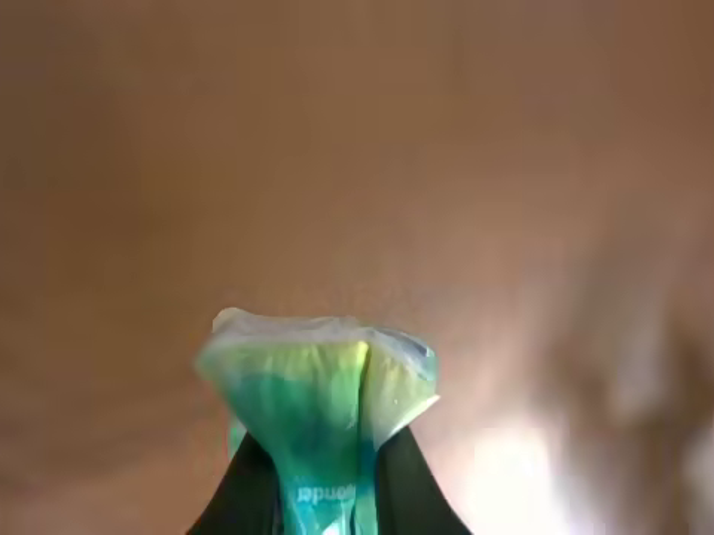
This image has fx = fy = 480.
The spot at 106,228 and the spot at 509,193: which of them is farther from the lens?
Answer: The spot at 509,193 is further away.
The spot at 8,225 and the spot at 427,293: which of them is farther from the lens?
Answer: The spot at 427,293 is further away.
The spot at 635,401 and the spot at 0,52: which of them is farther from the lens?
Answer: The spot at 635,401 is further away.
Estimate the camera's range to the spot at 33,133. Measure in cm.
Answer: About 27.9 cm from the camera.
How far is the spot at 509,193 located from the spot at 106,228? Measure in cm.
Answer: It comes to 28.6 cm.
